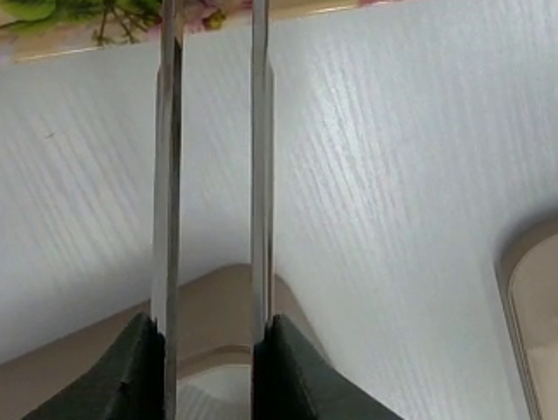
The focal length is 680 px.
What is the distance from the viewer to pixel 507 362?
0.285 meters

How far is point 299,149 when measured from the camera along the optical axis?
24.5 centimetres

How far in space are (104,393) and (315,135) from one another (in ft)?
0.531

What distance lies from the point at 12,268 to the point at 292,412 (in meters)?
0.201

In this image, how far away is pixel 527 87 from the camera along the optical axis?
23.8cm

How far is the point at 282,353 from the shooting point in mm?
115

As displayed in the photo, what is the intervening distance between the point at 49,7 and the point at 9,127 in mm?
46

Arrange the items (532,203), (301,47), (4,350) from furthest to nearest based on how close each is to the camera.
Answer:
(4,350), (532,203), (301,47)

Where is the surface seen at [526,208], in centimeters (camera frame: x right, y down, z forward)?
(9.0, 0.0, 25.6)

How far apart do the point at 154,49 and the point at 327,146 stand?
0.068 meters

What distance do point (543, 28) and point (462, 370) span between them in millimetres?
138

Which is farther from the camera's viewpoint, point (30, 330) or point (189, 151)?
point (30, 330)

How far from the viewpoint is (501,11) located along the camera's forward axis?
0.745 ft

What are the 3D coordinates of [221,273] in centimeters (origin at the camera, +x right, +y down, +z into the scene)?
(-2.2, 2.5, 26.0)

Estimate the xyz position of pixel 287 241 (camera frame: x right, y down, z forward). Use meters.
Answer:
(0.003, 0.012, 0.259)

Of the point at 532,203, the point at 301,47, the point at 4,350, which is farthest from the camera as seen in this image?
the point at 4,350

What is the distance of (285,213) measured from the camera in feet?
0.836

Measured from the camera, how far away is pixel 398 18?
0.745 feet

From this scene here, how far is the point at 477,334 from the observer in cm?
27.9

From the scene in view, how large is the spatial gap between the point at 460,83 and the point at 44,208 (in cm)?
15.6

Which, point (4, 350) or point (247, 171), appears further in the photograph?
point (4, 350)

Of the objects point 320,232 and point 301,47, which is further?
point 320,232

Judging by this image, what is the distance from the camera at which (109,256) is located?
10.25 inches
